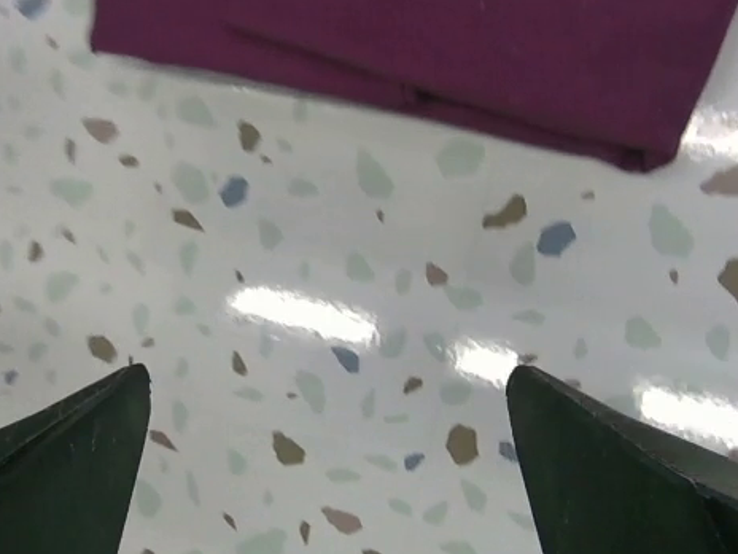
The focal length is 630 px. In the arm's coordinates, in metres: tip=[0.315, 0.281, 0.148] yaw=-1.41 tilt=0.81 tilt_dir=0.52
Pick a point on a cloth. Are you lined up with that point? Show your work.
Cloth: at (560, 32)
Where the gripper would land if lowered straight down: (436, 310)
Error right in the picture ≈ 0.047 m
Error up in the picture ≈ 0.104 m
Picture right, in the arm's axes = (cos(yaw), sin(yaw)) = (cos(-1.41), sin(-1.41)) = (0.160, -0.987)
Picture up, in the arm's axes = (-sin(yaw), cos(yaw)) = (0.987, 0.160)
Move = error right × picture right + error up × picture up = 0.047 × (0.160, -0.987) + 0.104 × (0.987, 0.160) = (0.110, -0.030) m
Target = tip + move = (0.315, 0.281) + (0.110, -0.030) = (0.425, 0.251) m
Distance to move = √(0.110² + (-0.030)²) = 0.114 m
Lined up (within 0.02 m)? 0.114 ≥ 0.02, so no
